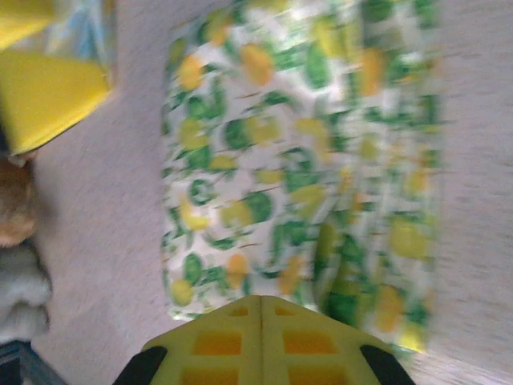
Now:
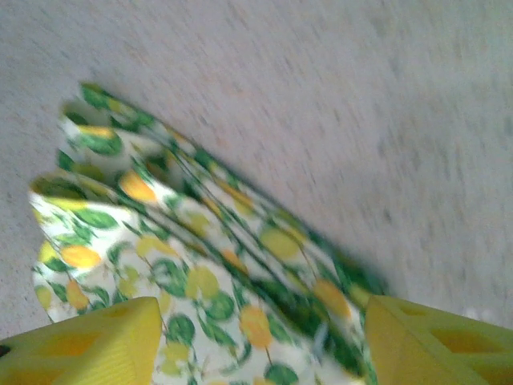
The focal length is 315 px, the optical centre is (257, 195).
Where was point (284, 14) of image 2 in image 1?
out of view
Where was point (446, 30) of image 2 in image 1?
out of view
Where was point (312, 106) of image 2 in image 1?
out of view
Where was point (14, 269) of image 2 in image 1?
[146, 273]
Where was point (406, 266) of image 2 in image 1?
out of view
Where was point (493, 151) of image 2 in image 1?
out of view
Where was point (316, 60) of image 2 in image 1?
out of view
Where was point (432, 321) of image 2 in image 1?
on the gripper
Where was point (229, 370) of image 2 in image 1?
out of view
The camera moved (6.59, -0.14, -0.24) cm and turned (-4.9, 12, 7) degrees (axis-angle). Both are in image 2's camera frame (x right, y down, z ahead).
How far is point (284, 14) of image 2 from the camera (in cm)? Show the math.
Same point in image 1: out of view, so can't triangulate
Depth by eye: about 15.0 cm
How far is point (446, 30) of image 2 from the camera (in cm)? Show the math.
Same point in image 1: out of view, so can't triangulate
Depth by eye: about 12.5 cm
